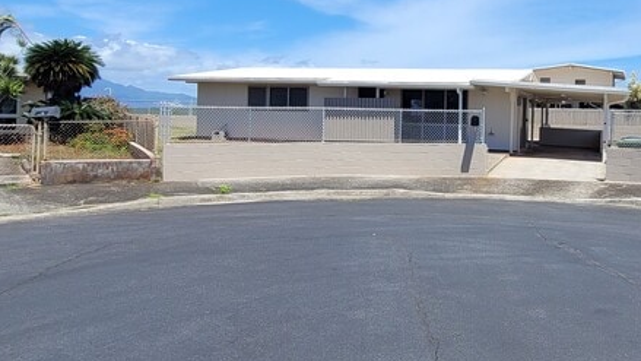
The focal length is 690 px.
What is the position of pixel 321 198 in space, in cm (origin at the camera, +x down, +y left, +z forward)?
(38, -11, 1645)

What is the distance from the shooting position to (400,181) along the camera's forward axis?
60.3ft

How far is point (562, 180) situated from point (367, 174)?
544cm

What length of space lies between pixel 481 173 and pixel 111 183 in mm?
9441

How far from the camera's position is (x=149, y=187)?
58.5 ft

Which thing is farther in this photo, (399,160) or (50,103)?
(50,103)

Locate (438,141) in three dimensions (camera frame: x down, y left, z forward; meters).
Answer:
(-1.12, -3.41, 19.50)

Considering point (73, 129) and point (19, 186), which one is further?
point (73, 129)

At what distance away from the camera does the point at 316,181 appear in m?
18.6

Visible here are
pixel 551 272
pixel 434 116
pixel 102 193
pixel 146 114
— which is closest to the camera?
pixel 551 272

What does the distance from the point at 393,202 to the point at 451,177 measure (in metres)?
4.23

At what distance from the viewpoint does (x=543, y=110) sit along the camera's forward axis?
34.4 metres

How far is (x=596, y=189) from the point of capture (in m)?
16.3

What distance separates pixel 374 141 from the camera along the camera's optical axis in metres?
19.6

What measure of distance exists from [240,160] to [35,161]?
4.72 metres

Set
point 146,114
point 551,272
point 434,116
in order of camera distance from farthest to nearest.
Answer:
point 146,114
point 434,116
point 551,272

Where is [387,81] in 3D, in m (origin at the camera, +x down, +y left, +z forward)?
(-3.59, -2.46, 24.71)

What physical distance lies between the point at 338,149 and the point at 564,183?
632 cm

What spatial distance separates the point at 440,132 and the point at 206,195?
678cm

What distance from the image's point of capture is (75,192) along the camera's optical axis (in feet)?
55.1

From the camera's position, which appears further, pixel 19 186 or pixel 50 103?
pixel 50 103

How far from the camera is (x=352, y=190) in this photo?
56.5 ft

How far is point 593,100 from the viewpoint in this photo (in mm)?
30475
